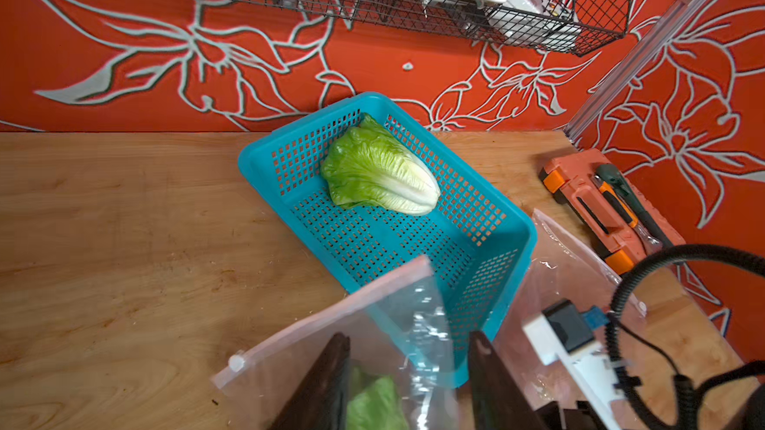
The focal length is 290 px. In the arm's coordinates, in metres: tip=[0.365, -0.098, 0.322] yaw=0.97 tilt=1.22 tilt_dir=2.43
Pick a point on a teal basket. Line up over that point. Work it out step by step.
Teal basket: pixel (245, 160)
Where the gripper would land: (326, 424)
Gap right in the image: about -0.145 m
Gap up in the image: about 0.221 m
Image right, in the arm's axes = (cos(yaw), sin(yaw)) = (cos(0.97), sin(0.97)) = (0.565, 0.825)
Image up, in the arm's axes = (-sin(yaw), cos(yaw)) = (-0.825, 0.565)
Move = gap right * image right + gap up * image up = -0.145 * (0.565, 0.825) + 0.221 * (-0.825, 0.565) = (-0.264, 0.005) m
Target = tip + move = (0.365, -0.098) + (-0.264, 0.005) = (0.101, -0.093) m
Length of the move = sqrt((-0.264)^2 + 0.005^2) = 0.264 m
Lined up before the move (within 0.02 m)? 0.264 >= 0.02, so no
